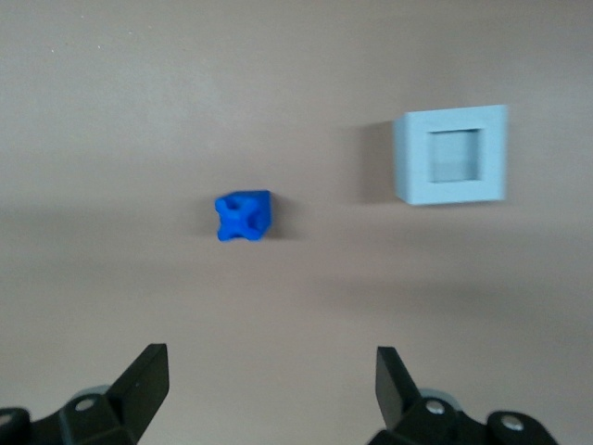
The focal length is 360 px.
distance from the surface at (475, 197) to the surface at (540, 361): 26.9 centimeters
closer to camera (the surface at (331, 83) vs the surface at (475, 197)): the surface at (475, 197)
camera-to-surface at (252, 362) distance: 48.7 centimeters
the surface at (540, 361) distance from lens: 46.0 centimeters
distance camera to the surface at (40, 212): 46.6 centimeters
